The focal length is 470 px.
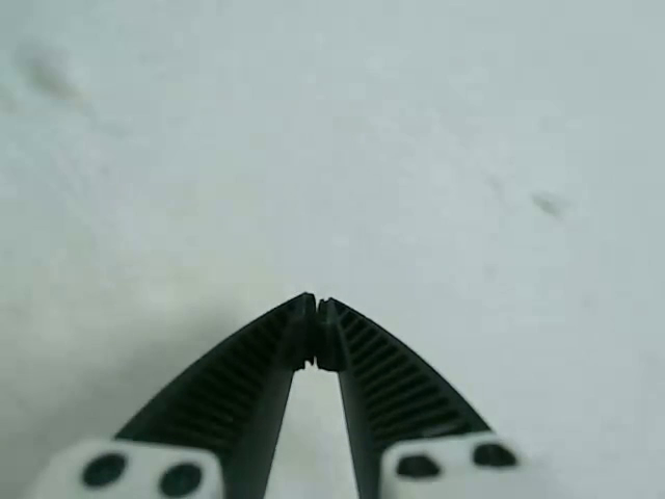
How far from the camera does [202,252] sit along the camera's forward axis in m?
0.167

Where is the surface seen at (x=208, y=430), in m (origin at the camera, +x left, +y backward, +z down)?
(0.021, -0.084, 0.033)

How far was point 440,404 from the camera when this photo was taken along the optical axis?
9.0cm

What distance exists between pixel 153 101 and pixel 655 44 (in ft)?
0.690

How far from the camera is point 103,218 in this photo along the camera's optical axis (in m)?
0.165

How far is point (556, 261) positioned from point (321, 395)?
101 mm

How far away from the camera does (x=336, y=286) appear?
17.0 centimetres

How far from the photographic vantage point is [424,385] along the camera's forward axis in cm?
9.5

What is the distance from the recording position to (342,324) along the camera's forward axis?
118 mm

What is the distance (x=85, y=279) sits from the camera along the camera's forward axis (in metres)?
0.161

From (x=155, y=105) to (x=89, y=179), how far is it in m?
0.035

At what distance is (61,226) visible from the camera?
0.163 meters

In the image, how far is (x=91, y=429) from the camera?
0.153 meters

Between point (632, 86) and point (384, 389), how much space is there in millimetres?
181

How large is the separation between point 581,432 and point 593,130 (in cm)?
11.7

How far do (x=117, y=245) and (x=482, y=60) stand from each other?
15.8 cm

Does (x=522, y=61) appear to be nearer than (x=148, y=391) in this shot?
No

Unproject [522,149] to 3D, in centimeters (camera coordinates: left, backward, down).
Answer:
(-7.7, -18.7, -3.7)

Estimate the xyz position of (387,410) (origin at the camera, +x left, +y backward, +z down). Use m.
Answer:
(-0.011, -0.090, 0.032)
